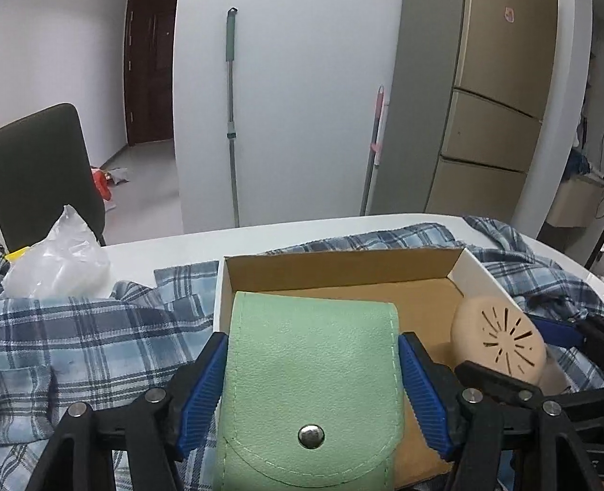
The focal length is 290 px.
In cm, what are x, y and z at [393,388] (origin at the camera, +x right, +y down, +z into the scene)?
(3.4, 5.3, 9.6)

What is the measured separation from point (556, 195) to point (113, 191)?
3.328 m

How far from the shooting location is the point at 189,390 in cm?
7.5

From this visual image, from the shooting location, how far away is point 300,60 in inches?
41.16

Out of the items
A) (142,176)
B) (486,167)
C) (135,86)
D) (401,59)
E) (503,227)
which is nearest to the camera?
(503,227)

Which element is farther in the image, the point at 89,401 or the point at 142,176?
the point at 142,176

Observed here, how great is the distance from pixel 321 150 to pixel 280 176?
8.80 inches

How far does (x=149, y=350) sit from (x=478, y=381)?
21.1 cm

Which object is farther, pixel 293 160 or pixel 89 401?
pixel 293 160

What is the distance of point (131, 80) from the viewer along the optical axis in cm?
283.8

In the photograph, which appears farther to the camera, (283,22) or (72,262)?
(283,22)

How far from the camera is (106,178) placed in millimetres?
2222

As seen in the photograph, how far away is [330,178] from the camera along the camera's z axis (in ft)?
4.525

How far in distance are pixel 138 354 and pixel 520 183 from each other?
4.599 ft

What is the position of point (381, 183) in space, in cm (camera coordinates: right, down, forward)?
(38.6, -30.6, 137.2)

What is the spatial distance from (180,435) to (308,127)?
1.291m

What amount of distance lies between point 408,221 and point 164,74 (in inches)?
148.49

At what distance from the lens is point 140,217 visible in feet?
6.149

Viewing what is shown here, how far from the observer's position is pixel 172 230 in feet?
5.811

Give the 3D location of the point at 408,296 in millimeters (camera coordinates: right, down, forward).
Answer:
(102, 48, 263)

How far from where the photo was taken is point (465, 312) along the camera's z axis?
0.163m

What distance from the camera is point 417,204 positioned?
1.072 metres

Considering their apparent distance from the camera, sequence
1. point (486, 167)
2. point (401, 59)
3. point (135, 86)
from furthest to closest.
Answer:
point (135, 86) > point (401, 59) > point (486, 167)
